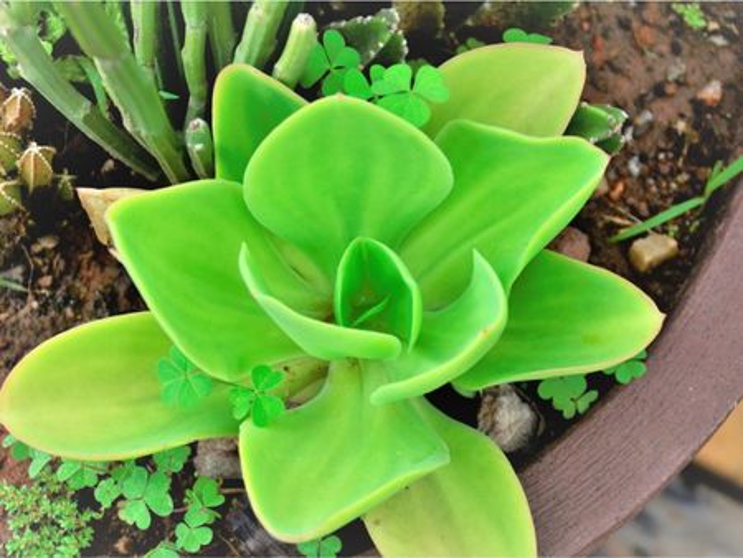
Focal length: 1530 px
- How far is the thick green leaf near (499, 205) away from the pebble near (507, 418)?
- approximately 3.3 inches
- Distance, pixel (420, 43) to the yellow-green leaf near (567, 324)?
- approximately 5.4 inches
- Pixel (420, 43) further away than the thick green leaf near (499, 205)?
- yep
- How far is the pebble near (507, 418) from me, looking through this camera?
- approximately 20.7 inches
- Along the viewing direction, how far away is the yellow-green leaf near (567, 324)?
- approximately 18.9 inches
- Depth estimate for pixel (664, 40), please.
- approximately 23.1 inches
